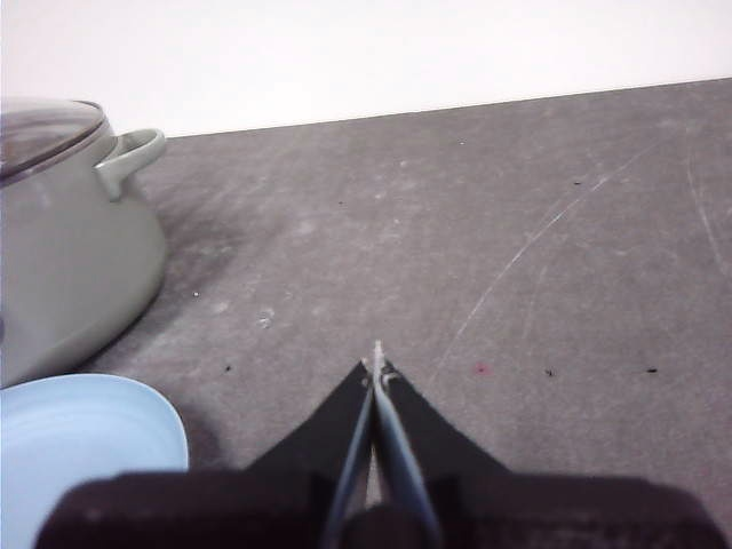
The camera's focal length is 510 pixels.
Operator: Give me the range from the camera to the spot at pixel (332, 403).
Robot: It's 103 mm away.
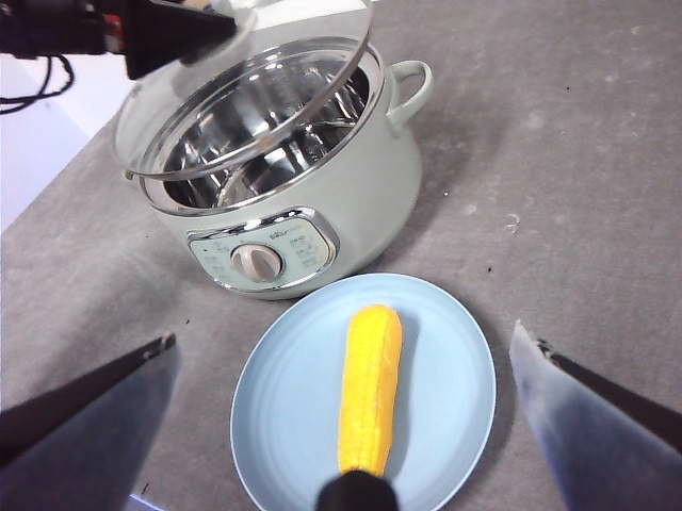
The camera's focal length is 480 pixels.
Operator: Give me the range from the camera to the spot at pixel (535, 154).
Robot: It's 465 mm away.
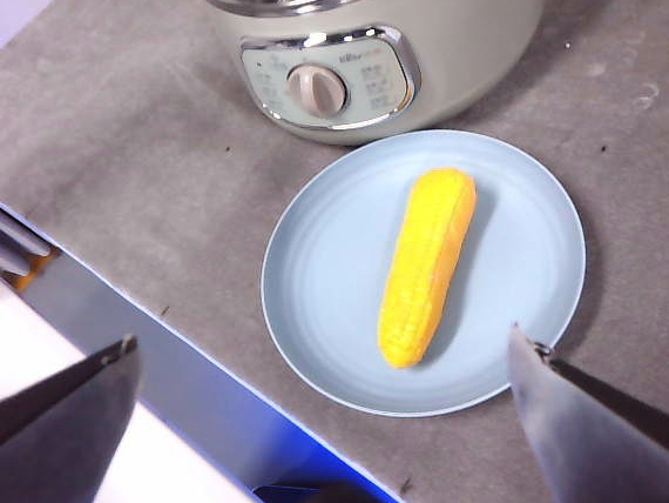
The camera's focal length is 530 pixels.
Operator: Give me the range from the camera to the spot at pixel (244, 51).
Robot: It's 361 mm away.
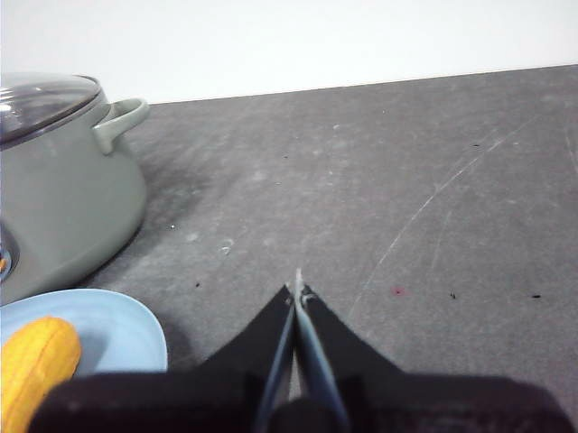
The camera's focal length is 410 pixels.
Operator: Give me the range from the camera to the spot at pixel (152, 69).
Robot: It's 795 mm away.
